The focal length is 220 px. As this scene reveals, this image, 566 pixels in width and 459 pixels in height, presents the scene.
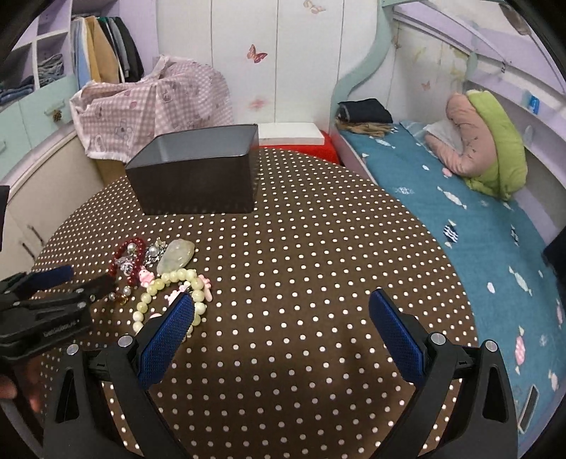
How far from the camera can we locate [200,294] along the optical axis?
15.2 cm

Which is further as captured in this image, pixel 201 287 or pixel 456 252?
pixel 456 252

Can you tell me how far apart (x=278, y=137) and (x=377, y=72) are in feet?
2.855

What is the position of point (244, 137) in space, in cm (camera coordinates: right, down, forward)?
(-3.9, -11.1, 23.2)

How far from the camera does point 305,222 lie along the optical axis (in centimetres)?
22.3

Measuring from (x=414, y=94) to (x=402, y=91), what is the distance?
111 millimetres

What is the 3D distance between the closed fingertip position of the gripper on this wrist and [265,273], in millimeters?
54

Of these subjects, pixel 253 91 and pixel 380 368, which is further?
pixel 253 91

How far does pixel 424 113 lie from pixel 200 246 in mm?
1875

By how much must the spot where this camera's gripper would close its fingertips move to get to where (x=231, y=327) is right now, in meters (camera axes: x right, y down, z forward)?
(-0.036, 0.031, 0.019)

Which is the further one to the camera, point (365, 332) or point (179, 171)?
point (179, 171)

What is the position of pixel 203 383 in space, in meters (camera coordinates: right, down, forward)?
(-0.051, 0.101, 0.117)

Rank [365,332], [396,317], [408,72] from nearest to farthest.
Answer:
[396,317] < [365,332] < [408,72]

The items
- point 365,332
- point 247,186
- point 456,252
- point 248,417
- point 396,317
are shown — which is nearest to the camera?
point 396,317

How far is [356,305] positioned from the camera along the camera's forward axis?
0.159 meters

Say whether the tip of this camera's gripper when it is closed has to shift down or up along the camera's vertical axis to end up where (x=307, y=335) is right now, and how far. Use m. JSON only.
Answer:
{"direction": "down", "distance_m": 0.035}

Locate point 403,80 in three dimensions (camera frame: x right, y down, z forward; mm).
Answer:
(892, -1106, 1076)

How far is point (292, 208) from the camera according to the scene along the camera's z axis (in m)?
0.238

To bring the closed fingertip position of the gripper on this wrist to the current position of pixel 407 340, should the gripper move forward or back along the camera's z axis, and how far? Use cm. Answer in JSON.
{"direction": "back", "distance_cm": 6.3}

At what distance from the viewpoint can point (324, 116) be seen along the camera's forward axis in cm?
134.6

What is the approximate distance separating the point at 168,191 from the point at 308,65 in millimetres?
1376

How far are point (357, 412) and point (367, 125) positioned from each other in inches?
53.08

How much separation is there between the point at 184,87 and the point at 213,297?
888 mm

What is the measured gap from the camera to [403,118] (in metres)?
1.306

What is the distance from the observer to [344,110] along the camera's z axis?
43.80 inches

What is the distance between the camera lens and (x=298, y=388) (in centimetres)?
11.7

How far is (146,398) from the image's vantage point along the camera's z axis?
0.039 m
